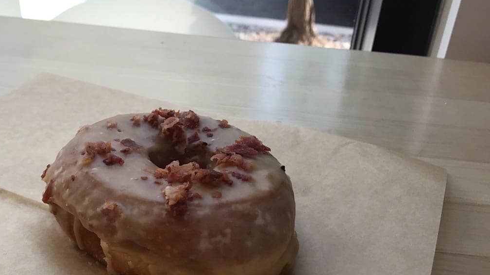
[request] What's the depth of the crispy bacon piece at (x=246, y=147) in this frame?
A. 52.6 cm
B. 26.1 cm
C. 37.1 cm
D. 74.8 cm
[reply] C.
[request] Range to the glazed doughnut?
A. 34.2 cm
B. 60.1 cm
[reply] A.
[request] how far is the crispy bacon piece at (x=246, y=147) from the glazed doughnut at (x=176, y=201) in real life
A. 3.1 cm
B. 4.5 cm
[reply] B.
[request] What's the camera's distance to pixel (x=261, y=236)?
A. 16.3 cm
B. 7.7 cm
C. 34.5 cm
[reply] C.
[request] Pixel (x=102, y=231) — depth?
A. 16.5 cm
B. 34.8 cm
[reply] B.
[request] Less than 20 cm between the lens and pixel (x=275, y=251)?
A. Yes
B. No
[reply] B.
[request] What's the range from the camera to pixel (x=198, y=244)?
A. 34.1 cm
B. 21.6 cm
[reply] A.
[request] What's the as-the-crow-flies distance from pixel (x=275, y=251) to pixel (x=198, y=244)?
A. 13.6 cm
B. 6.3 cm
C. 2.9 cm
[reply] C.
